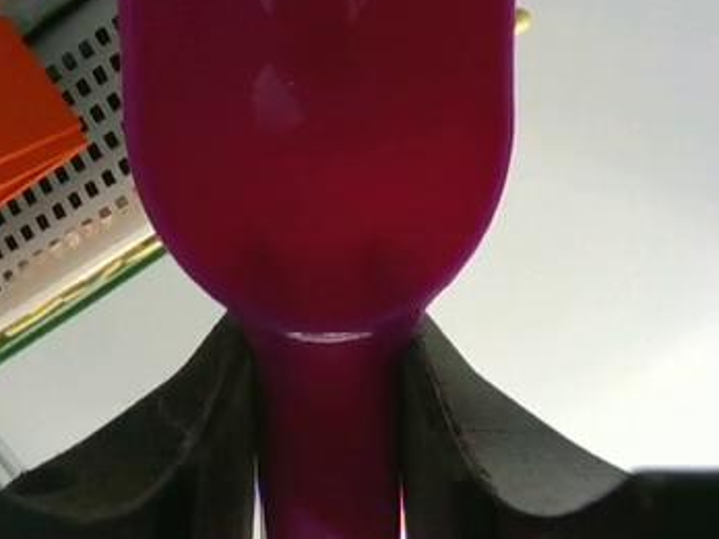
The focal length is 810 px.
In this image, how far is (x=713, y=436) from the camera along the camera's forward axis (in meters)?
0.644

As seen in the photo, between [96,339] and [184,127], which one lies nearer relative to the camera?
[184,127]

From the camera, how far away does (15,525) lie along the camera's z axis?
0.131ft

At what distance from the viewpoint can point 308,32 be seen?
10.6cm

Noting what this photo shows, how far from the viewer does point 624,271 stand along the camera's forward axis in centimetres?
59.9

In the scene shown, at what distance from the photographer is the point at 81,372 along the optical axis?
792mm

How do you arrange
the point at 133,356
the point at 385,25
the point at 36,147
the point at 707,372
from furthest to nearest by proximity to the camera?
the point at 133,356, the point at 707,372, the point at 36,147, the point at 385,25

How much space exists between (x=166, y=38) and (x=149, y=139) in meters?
0.014

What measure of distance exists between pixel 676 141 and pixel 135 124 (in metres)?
0.503

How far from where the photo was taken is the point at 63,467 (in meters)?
0.076

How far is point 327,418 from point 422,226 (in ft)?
0.105

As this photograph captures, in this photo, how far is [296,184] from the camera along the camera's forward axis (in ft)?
0.367

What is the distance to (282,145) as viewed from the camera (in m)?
0.110

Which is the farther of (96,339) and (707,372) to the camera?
(96,339)

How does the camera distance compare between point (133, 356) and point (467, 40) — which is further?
point (133, 356)

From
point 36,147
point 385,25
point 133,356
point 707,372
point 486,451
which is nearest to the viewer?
point 486,451

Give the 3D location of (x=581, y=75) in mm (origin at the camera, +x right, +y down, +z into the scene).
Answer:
(150, -131, 538)

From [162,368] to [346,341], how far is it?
676 mm

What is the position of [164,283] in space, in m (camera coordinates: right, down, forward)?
(-0.174, 0.012, 0.717)

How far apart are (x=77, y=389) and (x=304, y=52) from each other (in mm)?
763

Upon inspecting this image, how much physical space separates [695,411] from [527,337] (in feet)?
0.455

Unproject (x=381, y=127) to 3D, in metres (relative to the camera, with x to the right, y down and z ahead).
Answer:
(0.003, -0.020, 0.111)

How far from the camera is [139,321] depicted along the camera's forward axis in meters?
0.744
